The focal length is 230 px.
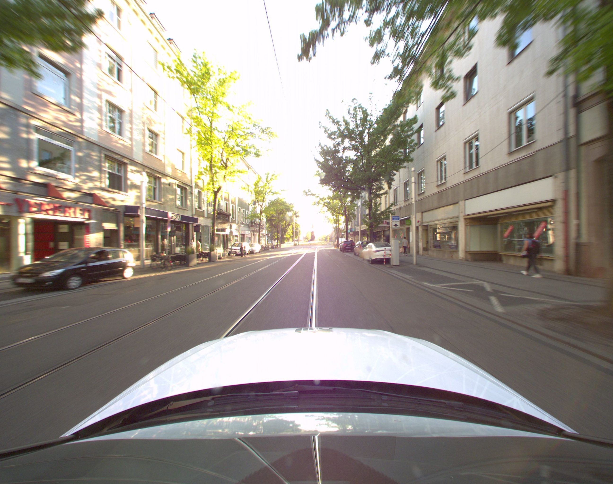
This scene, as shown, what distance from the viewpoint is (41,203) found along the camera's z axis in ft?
37.5

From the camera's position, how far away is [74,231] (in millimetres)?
13830

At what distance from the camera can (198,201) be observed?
27410mm

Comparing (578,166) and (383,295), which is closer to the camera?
(383,295)

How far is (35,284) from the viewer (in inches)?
299

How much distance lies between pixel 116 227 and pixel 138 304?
44.9 ft

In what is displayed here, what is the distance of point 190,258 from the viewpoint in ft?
52.3

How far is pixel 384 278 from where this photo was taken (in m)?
9.77

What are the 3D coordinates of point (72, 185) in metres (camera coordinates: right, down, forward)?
(-13.35, -3.05, 12.88)

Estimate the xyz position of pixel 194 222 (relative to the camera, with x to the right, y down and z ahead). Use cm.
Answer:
(-1217, -185, 2390)

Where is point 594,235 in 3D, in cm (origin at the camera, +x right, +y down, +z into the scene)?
(956, -15, 771)

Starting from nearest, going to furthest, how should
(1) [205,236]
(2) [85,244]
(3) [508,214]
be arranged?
(3) [508,214]
(2) [85,244]
(1) [205,236]

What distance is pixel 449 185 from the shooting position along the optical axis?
15.8 metres

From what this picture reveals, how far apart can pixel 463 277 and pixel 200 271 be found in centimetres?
1275

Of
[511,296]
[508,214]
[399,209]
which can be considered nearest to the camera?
[511,296]

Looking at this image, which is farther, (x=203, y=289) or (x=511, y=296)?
(x=203, y=289)

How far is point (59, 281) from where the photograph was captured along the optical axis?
7.93 m

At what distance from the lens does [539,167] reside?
372 inches

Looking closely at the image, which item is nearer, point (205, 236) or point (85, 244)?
point (85, 244)

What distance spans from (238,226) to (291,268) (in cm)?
2855

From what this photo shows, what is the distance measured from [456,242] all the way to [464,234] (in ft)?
8.46

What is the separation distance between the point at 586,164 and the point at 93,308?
607 inches

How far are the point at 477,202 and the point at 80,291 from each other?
18794 mm
